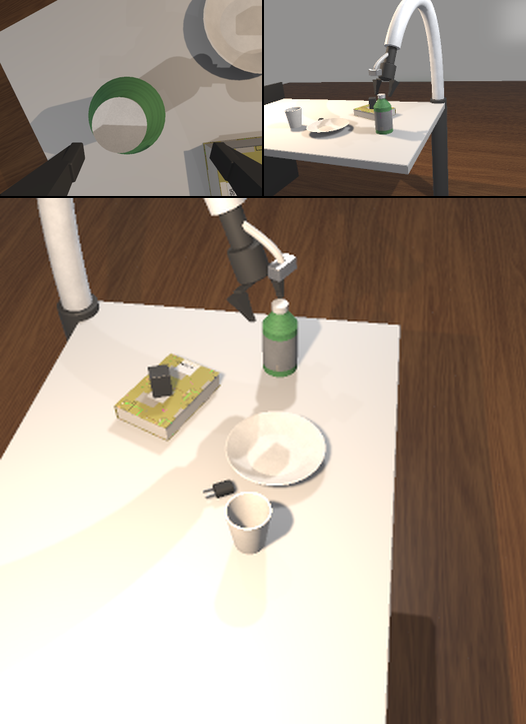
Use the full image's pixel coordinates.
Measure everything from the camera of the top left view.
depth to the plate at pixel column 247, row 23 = 8 inches
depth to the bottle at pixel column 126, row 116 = 3 inches
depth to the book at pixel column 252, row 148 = 7 inches
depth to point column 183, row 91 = 8 inches
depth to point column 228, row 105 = 8 inches
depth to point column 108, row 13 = 9 inches
